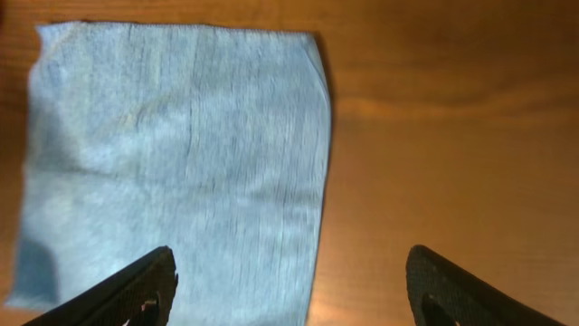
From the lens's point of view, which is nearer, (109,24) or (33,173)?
(109,24)

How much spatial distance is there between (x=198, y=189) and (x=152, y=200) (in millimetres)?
52

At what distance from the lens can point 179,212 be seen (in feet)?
0.927

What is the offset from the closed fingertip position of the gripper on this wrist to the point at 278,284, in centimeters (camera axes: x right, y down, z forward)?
(-0.8, 7.8, 17.5)

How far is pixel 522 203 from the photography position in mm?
230

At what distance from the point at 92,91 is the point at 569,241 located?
1.447 ft

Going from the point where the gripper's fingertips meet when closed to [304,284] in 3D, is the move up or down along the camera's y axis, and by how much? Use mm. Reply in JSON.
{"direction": "down", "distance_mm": 77}

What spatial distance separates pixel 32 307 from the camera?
0.321 m

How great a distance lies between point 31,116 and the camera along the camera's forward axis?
1.012 ft

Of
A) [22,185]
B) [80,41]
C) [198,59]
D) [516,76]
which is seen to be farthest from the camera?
[22,185]

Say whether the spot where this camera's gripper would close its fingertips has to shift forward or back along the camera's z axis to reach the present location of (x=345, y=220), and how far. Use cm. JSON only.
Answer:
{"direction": "forward", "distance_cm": 16.1}

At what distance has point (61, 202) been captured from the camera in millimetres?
307

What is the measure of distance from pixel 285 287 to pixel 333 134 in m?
0.146

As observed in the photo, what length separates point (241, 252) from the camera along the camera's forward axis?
0.274 metres

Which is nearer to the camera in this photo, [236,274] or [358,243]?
[358,243]

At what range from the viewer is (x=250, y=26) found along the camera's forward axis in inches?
10.31

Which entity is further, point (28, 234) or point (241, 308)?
point (28, 234)

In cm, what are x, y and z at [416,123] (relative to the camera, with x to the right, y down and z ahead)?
(10.7, -3.2, 24.1)

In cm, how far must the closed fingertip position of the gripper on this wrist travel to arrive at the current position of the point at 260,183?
17.1

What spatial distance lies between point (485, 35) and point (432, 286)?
233 millimetres

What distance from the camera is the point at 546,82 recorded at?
0.223m

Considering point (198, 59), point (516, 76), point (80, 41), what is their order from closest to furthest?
point (516, 76) → point (198, 59) → point (80, 41)

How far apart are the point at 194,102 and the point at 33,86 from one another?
0.605 ft

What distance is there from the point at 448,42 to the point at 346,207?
6.22 inches

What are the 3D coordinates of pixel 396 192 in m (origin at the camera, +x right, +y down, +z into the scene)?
(0.093, 0.026, 0.247)

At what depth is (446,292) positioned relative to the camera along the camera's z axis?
0.071 metres

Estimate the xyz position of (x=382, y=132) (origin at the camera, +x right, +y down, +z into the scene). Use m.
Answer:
(0.080, -0.025, 0.247)
